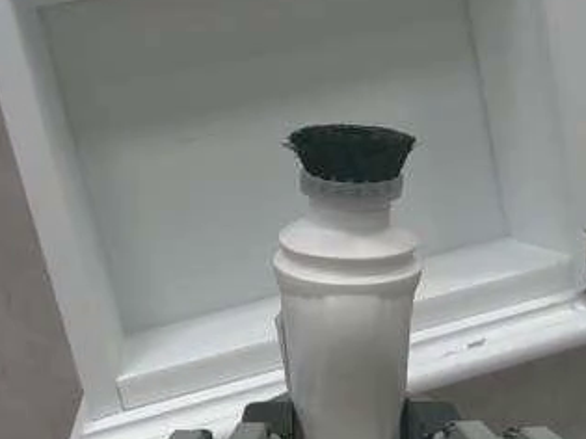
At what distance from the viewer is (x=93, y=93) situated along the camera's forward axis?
463 millimetres

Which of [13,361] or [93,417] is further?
[13,361]

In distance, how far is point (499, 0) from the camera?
440 mm

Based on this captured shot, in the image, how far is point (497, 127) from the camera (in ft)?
1.59

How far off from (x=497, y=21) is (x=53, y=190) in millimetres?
278

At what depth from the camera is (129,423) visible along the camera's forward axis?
0.38 m

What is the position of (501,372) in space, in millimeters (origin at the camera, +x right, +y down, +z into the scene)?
(148, 109, 514)

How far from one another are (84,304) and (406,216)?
0.739ft

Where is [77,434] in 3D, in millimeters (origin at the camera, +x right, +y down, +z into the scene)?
(-116, 116, 392)

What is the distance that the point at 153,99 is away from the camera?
1.540ft

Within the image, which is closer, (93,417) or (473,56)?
(93,417)

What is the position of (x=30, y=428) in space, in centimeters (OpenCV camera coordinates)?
(-17.1, 13.7, 47.6)

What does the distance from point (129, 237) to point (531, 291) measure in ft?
0.82

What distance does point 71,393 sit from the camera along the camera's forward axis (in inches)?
18.99

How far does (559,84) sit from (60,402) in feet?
1.19

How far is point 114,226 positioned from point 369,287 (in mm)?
327

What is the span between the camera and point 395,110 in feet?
1.61

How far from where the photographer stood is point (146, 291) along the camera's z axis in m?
0.48

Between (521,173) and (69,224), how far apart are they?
0.897 ft

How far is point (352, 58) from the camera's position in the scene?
0.48 metres

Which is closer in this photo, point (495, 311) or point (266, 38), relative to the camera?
point (495, 311)
